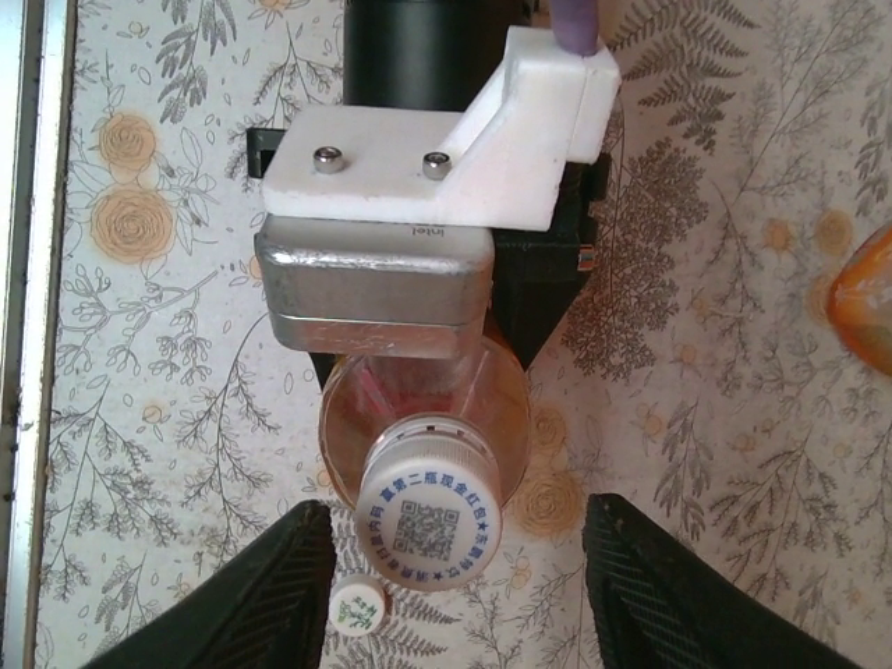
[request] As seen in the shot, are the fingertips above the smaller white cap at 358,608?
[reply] Yes.
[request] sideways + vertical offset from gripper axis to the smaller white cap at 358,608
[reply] 5.1 centimetres to the left and 19.3 centimetres down.
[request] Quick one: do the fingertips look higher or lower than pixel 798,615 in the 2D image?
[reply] Higher.
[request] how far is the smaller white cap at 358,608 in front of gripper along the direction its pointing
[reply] 12.6 centimetres.
